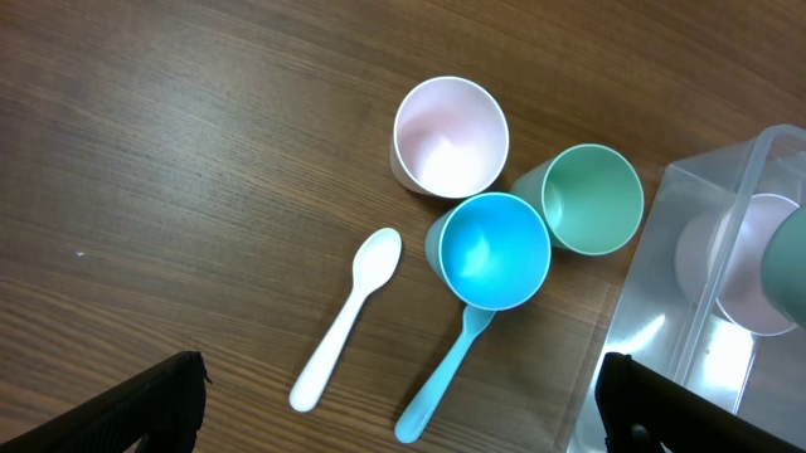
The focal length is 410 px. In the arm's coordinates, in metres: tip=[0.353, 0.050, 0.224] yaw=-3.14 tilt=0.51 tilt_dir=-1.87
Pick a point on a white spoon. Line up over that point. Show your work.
White spoon: at (375, 259)
Where the gripper would land: (353, 278)
Error right in the image ≈ 0.017 m
Error up in the image ≈ 0.015 m
Image right, in the arm's axes = (cos(yaw), sin(yaw)) = (cos(-3.14), sin(-3.14)) = (-1.000, -0.002)
Image up, in the arm's axes = (-sin(yaw), cos(yaw)) = (0.002, -1.000)
Move = error right · image right + error up · image up = 0.017 · (-1.000, -0.002) + 0.015 · (0.002, -1.000) = (-0.017, -0.015) m
Goal = tip + move = (0.353, 0.050) + (-0.017, -0.015) = (0.336, 0.035) m
Distance to move = √((-0.017)² + (-0.015)²) = 0.023 m
Lined up to begin with (within 0.02 m)? 0.023 ≥ 0.02, so no
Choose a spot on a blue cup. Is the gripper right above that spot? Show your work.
Blue cup: at (488, 243)
Where the gripper would land: (353, 278)
Error right in the image ≈ 0.109 m
Error up in the image ≈ 0.029 m
Image right, in the arm's axes = (cos(yaw), sin(yaw)) = (cos(-3.14), sin(-3.14)) = (-1.000, -0.002)
Image up, in the arm's axes = (-sin(yaw), cos(yaw)) = (0.002, -1.000)
Move = error right · image right + error up · image up = 0.109 · (-1.000, -0.002) + 0.029 · (0.002, -1.000) = (-0.109, -0.029) m
Goal = tip + move = (0.353, 0.050) + (-0.109, -0.029) = (0.244, 0.021) m
Distance to move = √((-0.109)² + (-0.029)²) = 0.113 m
Lined up (within 0.02 m)? 0.113 ≥ 0.02, so no
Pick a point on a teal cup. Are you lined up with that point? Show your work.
Teal cup: at (583, 190)
Where the gripper would land: (353, 278)
Error right in the image ≈ 0.185 m
Error up in the image ≈ 0.073 m
Image right, in the arm's axes = (cos(yaw), sin(yaw)) = (cos(-3.14), sin(-3.14)) = (-1.000, -0.002)
Image up, in the arm's axes = (-sin(yaw), cos(yaw)) = (0.002, -1.000)
Move = error right · image right + error up · image up = 0.185 · (-1.000, -0.002) + 0.073 · (0.002, -1.000) = (-0.185, -0.073) m
Goal = tip + move = (0.353, 0.050) + (-0.185, -0.073) = (0.168, -0.023) m
Distance to move = √((-0.185)² + (-0.073)²) = 0.199 m
Lined up (within 0.02 m)? 0.199 ≥ 0.02, so no
